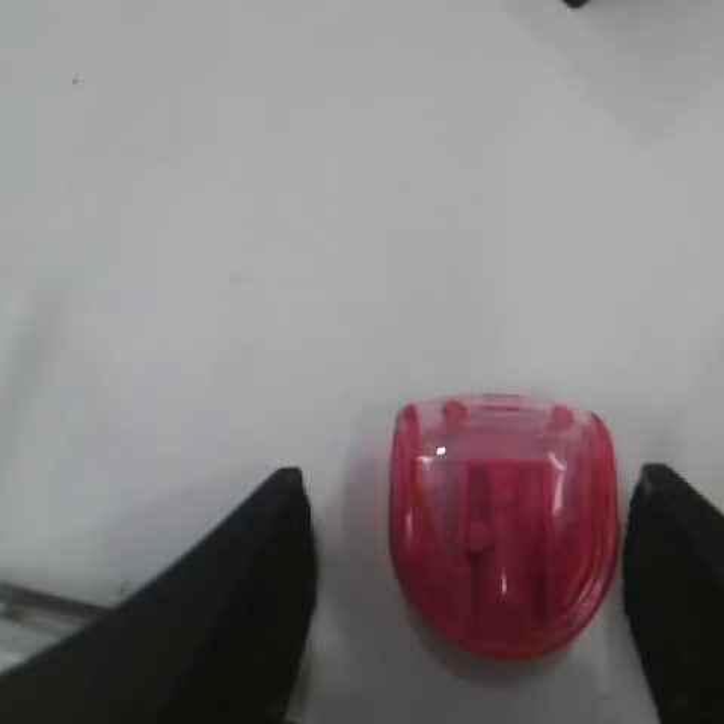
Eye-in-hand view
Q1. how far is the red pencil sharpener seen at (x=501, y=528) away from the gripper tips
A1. About 0.9cm.

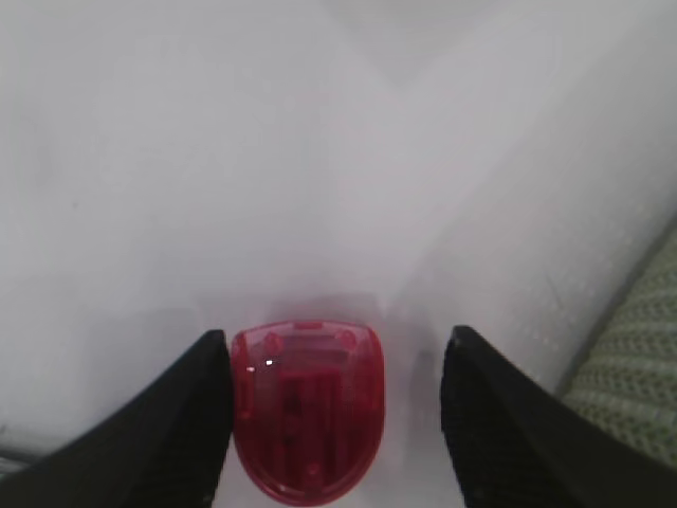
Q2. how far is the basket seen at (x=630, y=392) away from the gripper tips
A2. About 6.9cm.

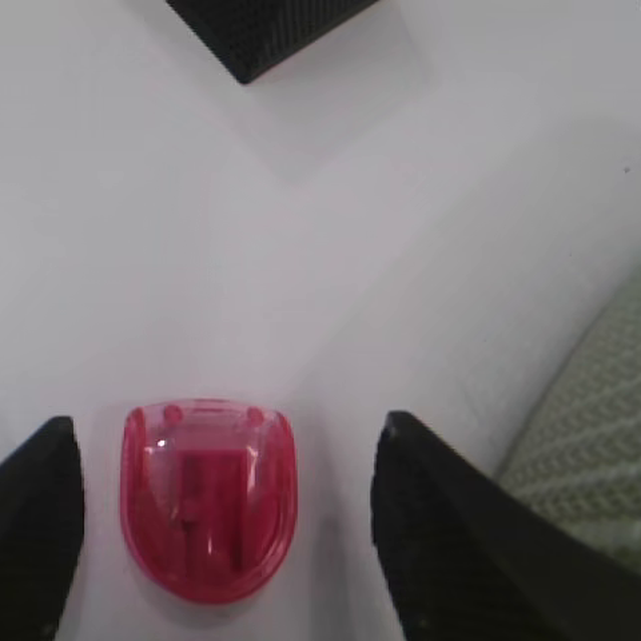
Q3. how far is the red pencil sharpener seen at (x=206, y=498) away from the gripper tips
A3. About 2.2cm.

